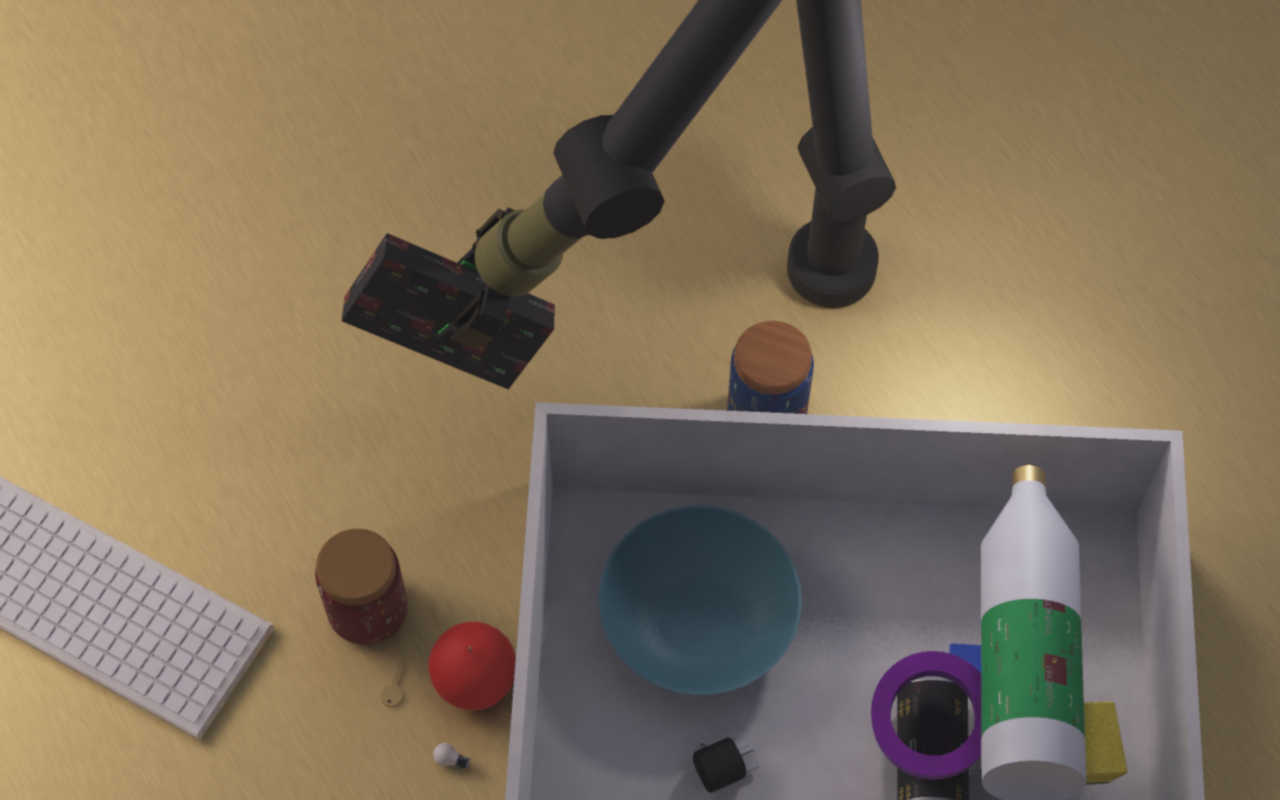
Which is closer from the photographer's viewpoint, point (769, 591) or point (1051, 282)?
point (769, 591)

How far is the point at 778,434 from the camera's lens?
7.228 ft

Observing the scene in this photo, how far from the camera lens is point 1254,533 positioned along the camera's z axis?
231.8 cm

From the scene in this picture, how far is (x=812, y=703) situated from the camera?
7.336 ft

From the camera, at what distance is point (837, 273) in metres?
2.403

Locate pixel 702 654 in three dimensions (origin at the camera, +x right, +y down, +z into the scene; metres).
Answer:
(0.060, 0.244, 2.254)

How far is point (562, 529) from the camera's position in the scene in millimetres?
2317

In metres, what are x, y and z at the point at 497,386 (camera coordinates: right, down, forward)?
(-0.145, -0.014, 2.391)

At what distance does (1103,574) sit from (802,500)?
0.990 ft

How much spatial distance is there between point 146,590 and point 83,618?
65 millimetres

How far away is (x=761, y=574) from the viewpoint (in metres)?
2.274

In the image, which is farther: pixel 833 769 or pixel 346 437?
pixel 346 437

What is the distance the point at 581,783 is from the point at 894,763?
29.7 cm

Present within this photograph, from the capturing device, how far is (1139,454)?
2.204 m

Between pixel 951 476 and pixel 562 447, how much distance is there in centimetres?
37.6

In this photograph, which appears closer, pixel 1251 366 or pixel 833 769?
pixel 833 769

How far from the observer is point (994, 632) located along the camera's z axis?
81.06 inches
